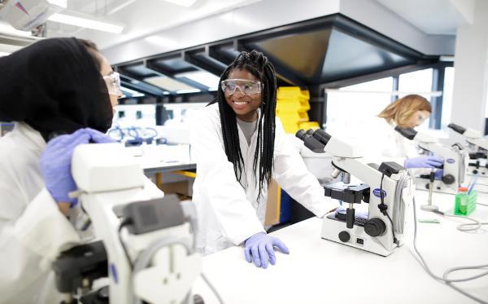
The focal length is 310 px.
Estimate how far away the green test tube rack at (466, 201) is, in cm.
158.0
